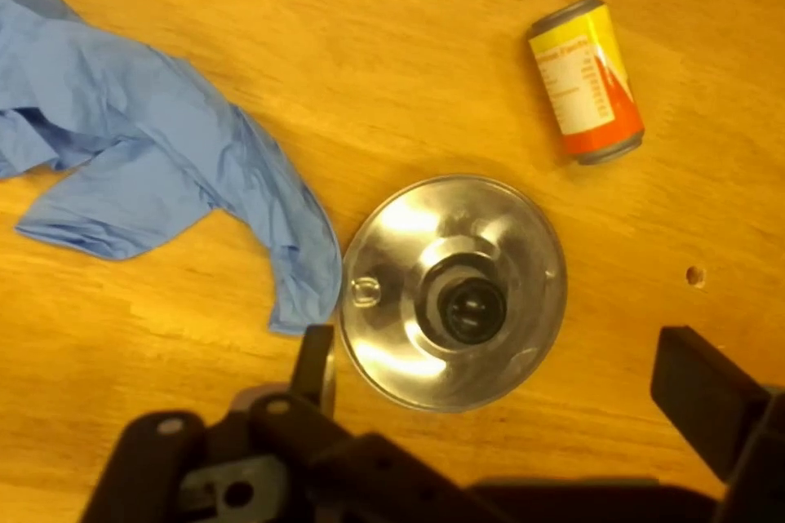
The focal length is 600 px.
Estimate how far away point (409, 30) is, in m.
0.220
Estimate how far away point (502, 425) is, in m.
0.261
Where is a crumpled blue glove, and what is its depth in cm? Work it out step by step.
Location: (166, 130)
Endpoints: (47, 242), (151, 47)
Span in pixels = sqrt((151 - 47)**2 + (242 - 47)**2) = 221 px
Physical span ~ 7.4 cm
Distance from the camera = focal length * physical span / span in pixels = 600 * 7.4 / 221 = 20.1 cm
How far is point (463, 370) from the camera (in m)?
0.237
